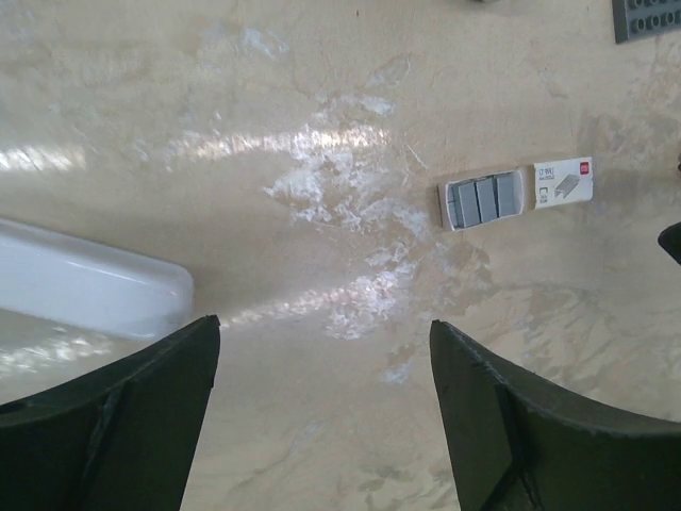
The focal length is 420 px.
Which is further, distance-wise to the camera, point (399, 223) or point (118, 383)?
point (399, 223)

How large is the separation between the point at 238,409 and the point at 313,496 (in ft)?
0.265

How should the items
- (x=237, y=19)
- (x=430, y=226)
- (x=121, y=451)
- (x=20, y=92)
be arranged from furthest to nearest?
(x=430, y=226) → (x=237, y=19) → (x=20, y=92) → (x=121, y=451)

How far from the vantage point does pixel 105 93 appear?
19.2 cm

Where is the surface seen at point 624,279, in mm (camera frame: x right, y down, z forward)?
(231, 17, 342)

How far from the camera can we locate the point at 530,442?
0.071 m

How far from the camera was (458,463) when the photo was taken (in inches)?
4.52

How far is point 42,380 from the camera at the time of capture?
0.649 ft

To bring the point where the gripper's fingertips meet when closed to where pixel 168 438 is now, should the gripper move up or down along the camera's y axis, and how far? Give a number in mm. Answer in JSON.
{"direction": "down", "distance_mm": 21}

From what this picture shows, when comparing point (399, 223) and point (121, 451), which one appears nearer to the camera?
point (121, 451)

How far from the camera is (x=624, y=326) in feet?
1.152

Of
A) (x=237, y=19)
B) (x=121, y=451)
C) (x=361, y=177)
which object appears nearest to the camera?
(x=121, y=451)

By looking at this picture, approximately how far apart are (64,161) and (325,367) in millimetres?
173

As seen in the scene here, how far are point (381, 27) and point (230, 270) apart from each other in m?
0.162

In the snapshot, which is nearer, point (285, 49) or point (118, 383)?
point (118, 383)

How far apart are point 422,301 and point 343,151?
10.9 centimetres

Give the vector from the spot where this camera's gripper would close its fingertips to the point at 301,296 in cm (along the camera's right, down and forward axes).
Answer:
(-1.8, -0.3, 9.2)

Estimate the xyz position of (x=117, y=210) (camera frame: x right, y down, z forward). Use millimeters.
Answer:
(-112, -24, 200)

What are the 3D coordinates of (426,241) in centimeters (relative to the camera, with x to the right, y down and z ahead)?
(5.1, -1.1, 26.6)

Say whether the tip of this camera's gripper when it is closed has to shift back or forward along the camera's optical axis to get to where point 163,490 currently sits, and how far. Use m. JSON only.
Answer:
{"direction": "back", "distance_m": 0.047}

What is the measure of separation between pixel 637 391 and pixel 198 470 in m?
0.373

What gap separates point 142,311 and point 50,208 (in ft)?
0.208

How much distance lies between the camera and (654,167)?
0.338 metres

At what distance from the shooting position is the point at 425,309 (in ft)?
0.897

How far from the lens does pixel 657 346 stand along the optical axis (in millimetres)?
371

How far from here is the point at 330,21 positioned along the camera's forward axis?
225 millimetres

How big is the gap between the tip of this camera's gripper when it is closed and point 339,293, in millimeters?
101
